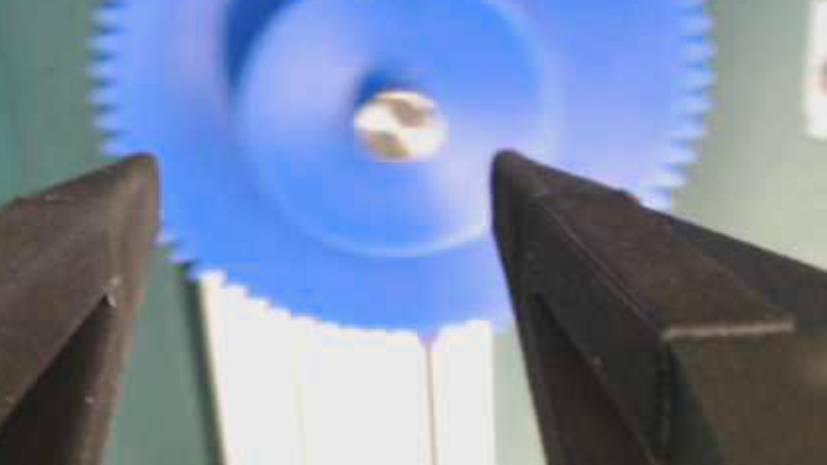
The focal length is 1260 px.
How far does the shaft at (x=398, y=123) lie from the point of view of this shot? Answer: 20 cm
